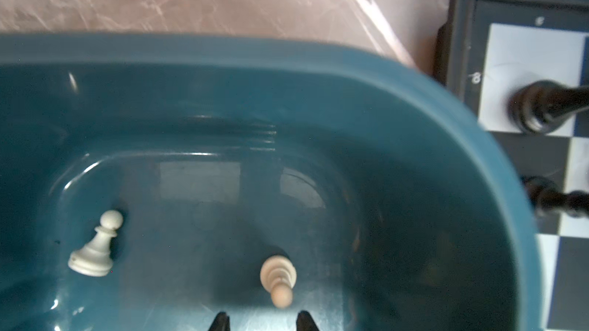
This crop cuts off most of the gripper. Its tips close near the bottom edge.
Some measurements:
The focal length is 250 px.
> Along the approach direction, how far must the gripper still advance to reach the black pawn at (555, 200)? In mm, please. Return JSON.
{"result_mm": 9}
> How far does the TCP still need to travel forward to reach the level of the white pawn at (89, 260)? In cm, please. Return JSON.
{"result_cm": 1.8}
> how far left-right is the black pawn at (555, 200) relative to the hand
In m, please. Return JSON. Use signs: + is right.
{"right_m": 0.099}
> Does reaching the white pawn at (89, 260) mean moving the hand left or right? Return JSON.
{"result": "left"}
